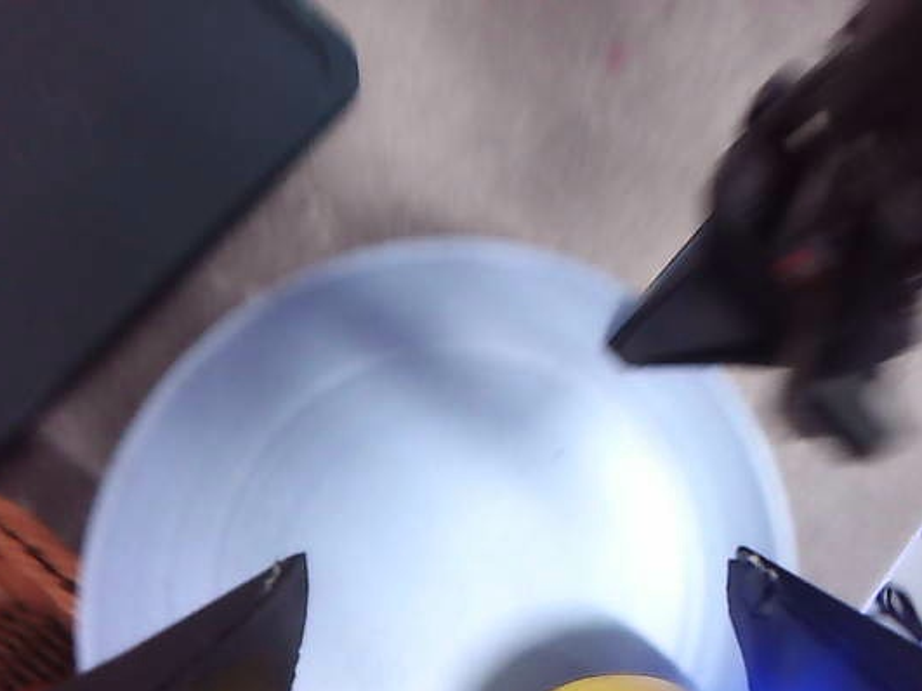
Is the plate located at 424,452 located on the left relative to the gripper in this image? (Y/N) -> Y.
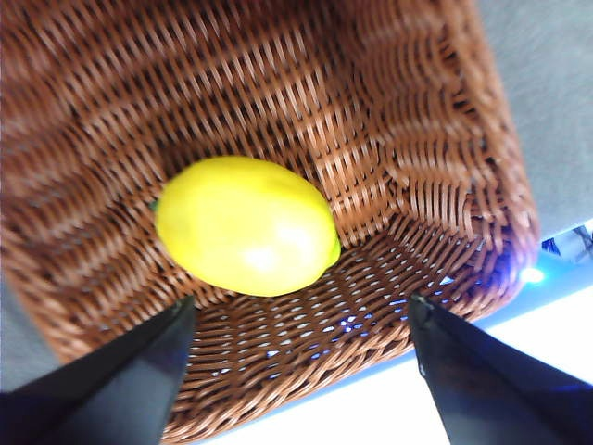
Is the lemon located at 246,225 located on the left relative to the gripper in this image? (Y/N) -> Y.
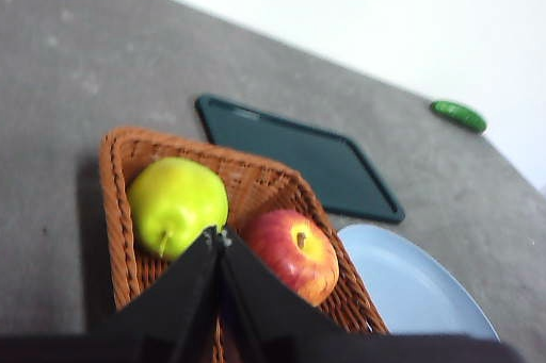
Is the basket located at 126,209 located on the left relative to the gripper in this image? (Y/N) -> Y.
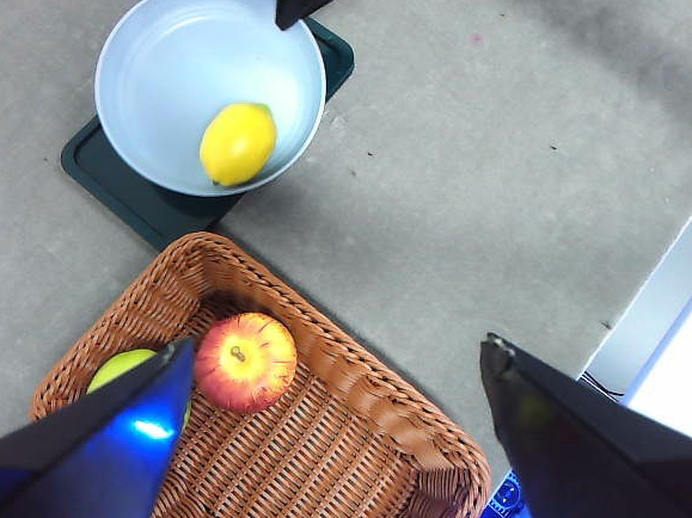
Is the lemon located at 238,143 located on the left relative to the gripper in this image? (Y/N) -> Y.
